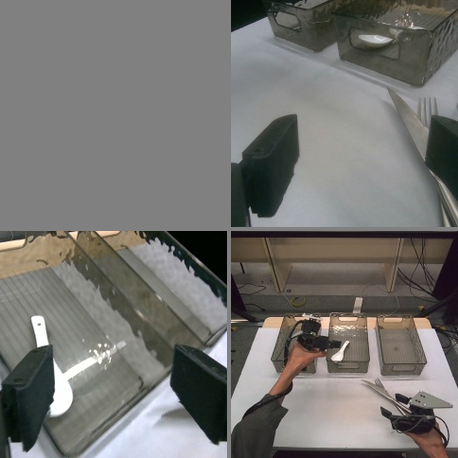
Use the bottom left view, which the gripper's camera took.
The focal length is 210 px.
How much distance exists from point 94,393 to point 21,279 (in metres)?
0.197

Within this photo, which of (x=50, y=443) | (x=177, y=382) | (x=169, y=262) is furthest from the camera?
(x=169, y=262)

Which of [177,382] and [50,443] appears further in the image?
[50,443]

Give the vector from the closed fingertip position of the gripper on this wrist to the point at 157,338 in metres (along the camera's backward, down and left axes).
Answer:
(-0.122, -0.014, -0.048)

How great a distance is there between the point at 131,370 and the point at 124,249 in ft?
0.923

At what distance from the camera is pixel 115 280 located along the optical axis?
302mm

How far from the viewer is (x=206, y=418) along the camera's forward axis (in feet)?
0.263

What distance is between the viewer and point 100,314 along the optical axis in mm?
289

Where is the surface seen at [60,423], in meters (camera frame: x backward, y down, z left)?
(-0.215, 0.084, 0.056)

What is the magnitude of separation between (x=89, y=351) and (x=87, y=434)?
0.104 meters

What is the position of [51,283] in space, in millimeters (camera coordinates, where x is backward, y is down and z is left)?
(-312, -95, 96)

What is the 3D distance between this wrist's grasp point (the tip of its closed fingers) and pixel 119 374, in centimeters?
16.5

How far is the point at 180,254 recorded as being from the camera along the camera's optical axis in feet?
1.239

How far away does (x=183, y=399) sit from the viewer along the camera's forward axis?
9.5 centimetres

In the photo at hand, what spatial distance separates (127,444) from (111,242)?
351 mm

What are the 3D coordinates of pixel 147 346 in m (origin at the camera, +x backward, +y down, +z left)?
(-0.251, 0.002, -0.041)

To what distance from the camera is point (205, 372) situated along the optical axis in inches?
3.09

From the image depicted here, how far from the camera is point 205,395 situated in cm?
8.0

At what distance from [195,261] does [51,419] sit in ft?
1.121

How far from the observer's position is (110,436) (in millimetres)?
230

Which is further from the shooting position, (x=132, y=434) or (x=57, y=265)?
(x=57, y=265)

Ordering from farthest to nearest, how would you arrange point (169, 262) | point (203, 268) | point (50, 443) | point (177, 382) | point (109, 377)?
point (169, 262), point (203, 268), point (109, 377), point (50, 443), point (177, 382)

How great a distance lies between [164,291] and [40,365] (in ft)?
1.231

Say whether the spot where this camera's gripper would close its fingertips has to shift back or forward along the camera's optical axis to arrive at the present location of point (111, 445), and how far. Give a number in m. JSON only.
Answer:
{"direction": "forward", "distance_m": 0.113}

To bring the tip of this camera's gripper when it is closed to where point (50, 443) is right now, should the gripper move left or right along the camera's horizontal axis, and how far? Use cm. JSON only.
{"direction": "left", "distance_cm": 4.5}

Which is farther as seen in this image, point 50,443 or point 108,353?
point 108,353

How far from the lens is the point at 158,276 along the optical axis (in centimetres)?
42.7
